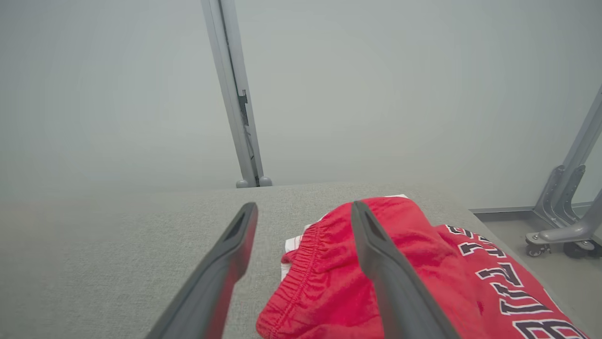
Of the spot at pixel <549, 240> and the spot at pixel <499, 254>, the one nearer the lens is the spot at pixel <499, 254>.
Measured from the camera, the closer of the spot at pixel <99, 173> and the spot at pixel <415, 73> is the spot at pixel <415, 73>.
The spot at pixel <558, 208> is at a depth of 72.0 cm.
The real-world distance between the spot at pixel <499, 254> and the spot at pixel <403, 139> is approximately 49.5 cm.
In this image, the depth of the spot at pixel <403, 139> is roughly 67.8 cm.
Looking through the camera, the spot at pixel <524, 198> is about 76.8 cm away.
